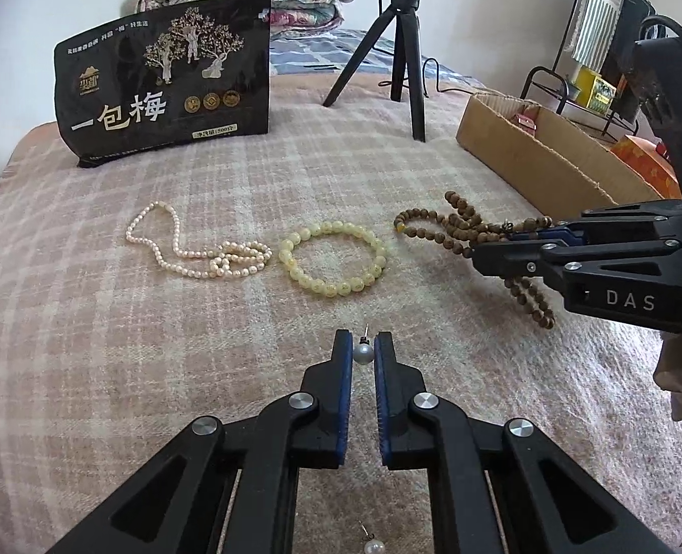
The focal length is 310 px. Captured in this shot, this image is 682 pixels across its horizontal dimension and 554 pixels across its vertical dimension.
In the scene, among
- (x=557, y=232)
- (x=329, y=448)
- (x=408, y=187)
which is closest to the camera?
(x=329, y=448)

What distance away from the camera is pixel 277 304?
163mm

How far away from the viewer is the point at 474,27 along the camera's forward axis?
4.208 feet

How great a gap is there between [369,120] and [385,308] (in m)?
0.258

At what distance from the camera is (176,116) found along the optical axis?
0.241 meters

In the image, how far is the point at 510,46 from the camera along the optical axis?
1392mm

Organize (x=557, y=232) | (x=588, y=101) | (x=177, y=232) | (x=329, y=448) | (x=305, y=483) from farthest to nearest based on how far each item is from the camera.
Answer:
(x=588, y=101) → (x=177, y=232) → (x=557, y=232) → (x=305, y=483) → (x=329, y=448)

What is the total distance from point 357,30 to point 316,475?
1629 millimetres

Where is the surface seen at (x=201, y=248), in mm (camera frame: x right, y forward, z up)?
(-89, 183, 17)

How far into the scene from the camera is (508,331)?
0.535 feet

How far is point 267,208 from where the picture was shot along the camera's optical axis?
0.212 meters

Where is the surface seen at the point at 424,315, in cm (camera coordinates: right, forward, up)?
(4.6, 16.7, -2.2)

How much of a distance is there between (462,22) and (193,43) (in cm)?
185.1

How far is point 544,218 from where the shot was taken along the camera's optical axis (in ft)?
0.479

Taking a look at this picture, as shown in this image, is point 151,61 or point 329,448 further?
point 151,61

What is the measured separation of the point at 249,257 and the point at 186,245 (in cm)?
4.8

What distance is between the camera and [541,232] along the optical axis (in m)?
0.145

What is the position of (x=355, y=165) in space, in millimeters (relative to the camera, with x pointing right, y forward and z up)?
(12, 257, 96)

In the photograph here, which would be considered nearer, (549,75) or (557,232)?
(557,232)

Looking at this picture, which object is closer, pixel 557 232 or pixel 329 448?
pixel 329 448

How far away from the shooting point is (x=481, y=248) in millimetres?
156

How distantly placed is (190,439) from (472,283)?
0.175m

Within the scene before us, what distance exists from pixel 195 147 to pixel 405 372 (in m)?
0.281
